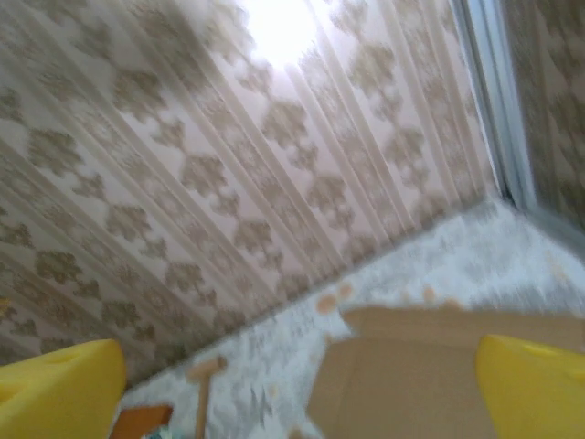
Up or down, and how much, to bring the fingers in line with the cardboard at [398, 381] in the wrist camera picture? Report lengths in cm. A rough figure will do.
In the eye-in-hand camera, the up/down gap between the gripper's aim and the cardboard at [398, 381] is 32 centimetres down.
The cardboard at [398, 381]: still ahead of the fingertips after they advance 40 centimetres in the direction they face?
no
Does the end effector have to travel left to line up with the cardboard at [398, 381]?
no
